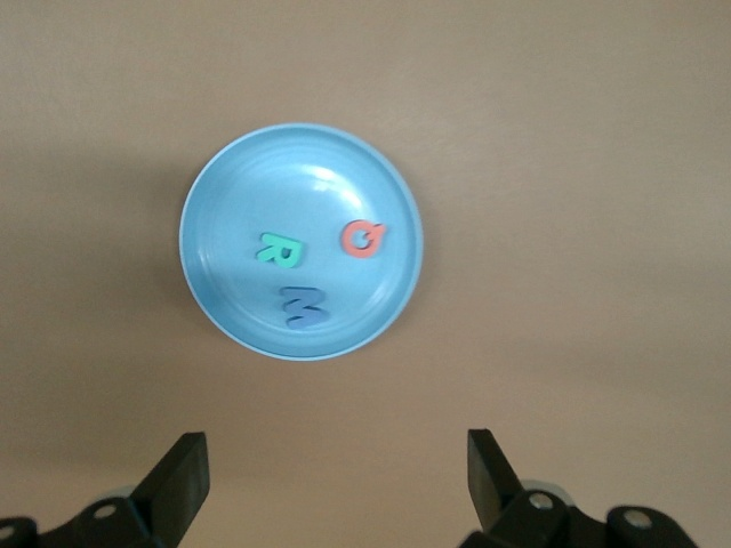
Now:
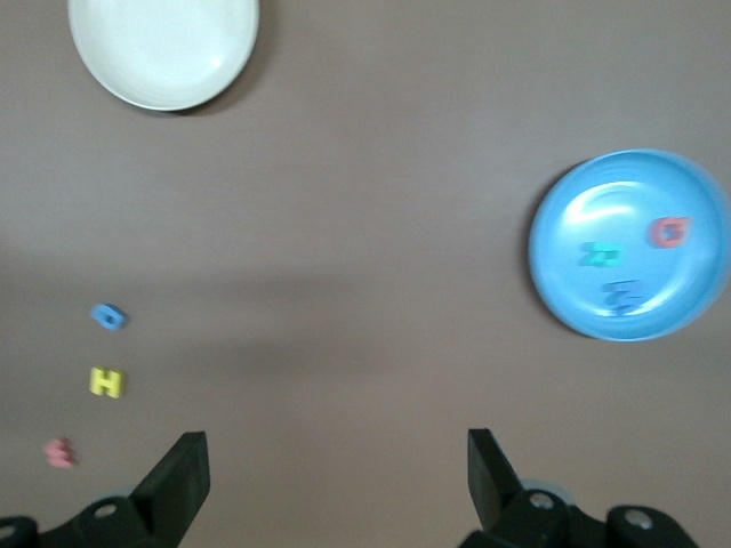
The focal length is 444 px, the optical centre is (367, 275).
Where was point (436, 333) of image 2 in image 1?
[67, 314]
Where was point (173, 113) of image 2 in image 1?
out of view
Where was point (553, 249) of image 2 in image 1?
[216, 234]
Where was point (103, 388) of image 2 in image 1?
out of view
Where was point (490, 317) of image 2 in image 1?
[137, 305]
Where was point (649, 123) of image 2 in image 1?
[359, 96]
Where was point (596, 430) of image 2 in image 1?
[258, 449]
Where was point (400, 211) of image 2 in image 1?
[19, 147]
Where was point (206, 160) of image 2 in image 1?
out of view
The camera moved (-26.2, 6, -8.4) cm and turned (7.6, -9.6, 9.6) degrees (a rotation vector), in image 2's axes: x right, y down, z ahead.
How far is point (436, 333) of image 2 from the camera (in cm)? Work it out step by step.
Match in image 1: (67, 314)
Lens distortion: small
Without the rotation = (67, 314) rotated by (-7.6, 9.6, -9.6) degrees = (173, 409)
Disparity in x = 173 − 436 = -263 px
Pixels from centre = 173 − 367 = -194 px
Depth = (focal length × move right − pixels from centre × move ahead) ÷ disparity = (444 × (-26.2) − (-194) × (-8.4)) ÷ (-263) = (-11632.8 − 1629.6) ÷ (-263) = -13262.4 ÷ (-263) = 50.4 cm
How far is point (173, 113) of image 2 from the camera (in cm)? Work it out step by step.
Match in image 1: out of view, so can't triangulate
Depth ≈ 49.0 cm
